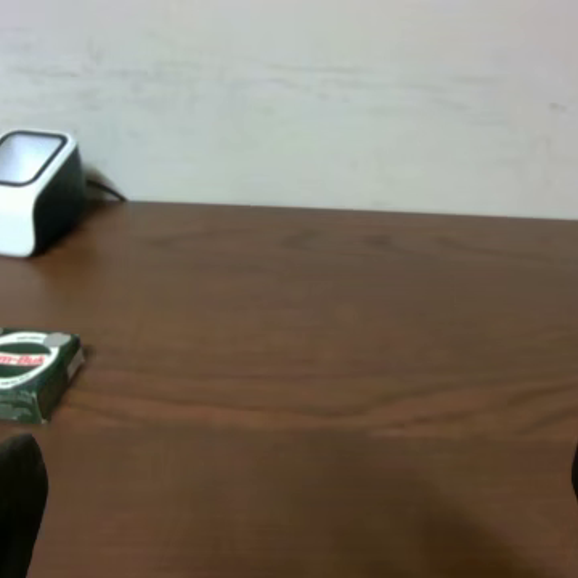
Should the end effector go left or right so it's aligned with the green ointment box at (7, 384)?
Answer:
Left.
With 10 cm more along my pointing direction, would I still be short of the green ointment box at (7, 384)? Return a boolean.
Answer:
True
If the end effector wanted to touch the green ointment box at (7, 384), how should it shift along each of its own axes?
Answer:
17.6 cm to the left, 11.2 cm down and 18.6 cm forward.
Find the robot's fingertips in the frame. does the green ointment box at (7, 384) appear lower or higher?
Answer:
Higher.
